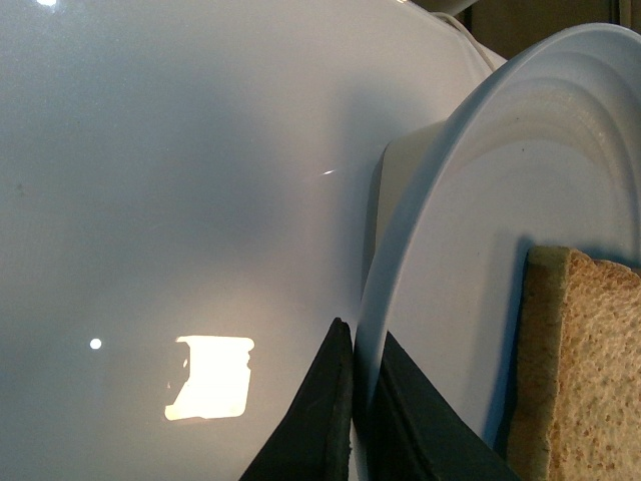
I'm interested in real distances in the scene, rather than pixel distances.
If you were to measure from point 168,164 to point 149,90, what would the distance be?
69 mm

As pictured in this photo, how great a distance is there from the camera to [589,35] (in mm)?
121

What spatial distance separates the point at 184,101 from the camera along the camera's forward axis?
378 mm

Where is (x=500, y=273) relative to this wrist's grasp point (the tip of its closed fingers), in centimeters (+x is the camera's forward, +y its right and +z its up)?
(3.8, 5.4, 1.2)

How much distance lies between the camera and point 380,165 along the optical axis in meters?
0.492

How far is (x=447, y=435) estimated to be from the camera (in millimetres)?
66

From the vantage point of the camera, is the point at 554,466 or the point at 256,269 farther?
the point at 256,269

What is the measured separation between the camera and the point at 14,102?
308 millimetres

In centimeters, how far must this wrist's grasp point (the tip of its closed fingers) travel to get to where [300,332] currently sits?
33.0

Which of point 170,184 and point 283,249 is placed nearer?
point 170,184

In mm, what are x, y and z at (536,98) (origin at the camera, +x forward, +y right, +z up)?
(134, 73, 50)

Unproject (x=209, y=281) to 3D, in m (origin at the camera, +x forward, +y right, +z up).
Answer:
(0.378, -0.104, -0.033)

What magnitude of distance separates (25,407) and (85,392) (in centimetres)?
3.9

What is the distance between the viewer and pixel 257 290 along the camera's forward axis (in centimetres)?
40.2

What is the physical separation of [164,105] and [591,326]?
0.366 metres

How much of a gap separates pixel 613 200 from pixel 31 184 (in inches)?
15.00

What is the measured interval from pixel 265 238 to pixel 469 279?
300 millimetres

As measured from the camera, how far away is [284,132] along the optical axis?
431 millimetres

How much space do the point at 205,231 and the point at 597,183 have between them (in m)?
0.310

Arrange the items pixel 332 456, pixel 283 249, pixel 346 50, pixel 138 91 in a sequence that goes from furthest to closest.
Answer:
pixel 346 50, pixel 283 249, pixel 138 91, pixel 332 456

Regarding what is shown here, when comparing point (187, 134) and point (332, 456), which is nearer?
point (332, 456)

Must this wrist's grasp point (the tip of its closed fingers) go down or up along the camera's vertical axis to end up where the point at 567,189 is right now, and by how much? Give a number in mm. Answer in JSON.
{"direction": "up", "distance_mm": 44}

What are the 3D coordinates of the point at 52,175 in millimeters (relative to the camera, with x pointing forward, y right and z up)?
(318, -214, 56)

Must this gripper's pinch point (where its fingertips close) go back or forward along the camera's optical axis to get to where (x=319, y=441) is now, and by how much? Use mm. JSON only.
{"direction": "back", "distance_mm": 39}

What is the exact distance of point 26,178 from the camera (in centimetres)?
30.8

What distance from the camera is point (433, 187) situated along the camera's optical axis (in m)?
0.084

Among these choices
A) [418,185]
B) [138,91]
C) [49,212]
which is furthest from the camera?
[138,91]
